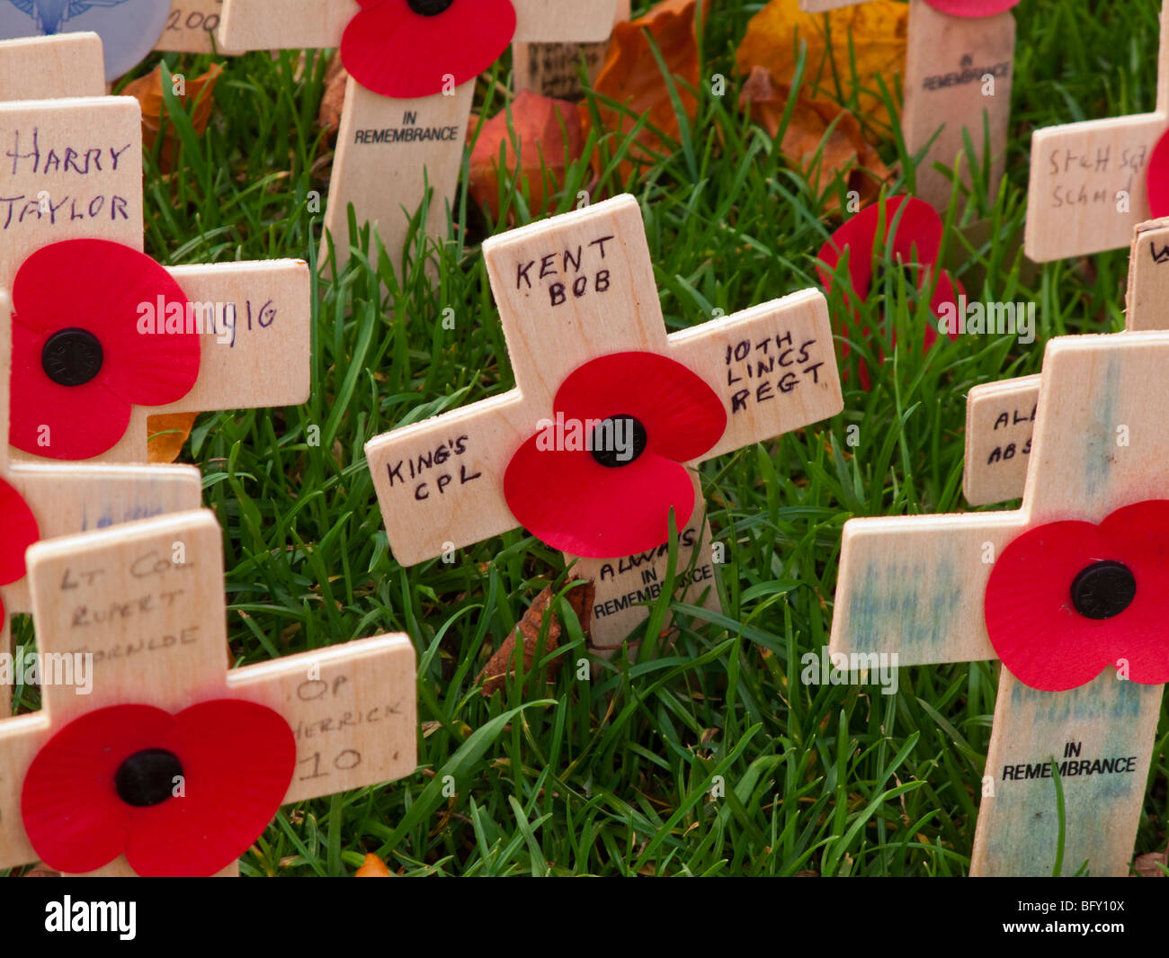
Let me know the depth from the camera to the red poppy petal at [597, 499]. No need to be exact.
Approx. 12 in
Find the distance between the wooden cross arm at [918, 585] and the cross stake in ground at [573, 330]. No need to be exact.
Approx. 2 in
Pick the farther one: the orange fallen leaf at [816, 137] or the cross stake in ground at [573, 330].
The orange fallen leaf
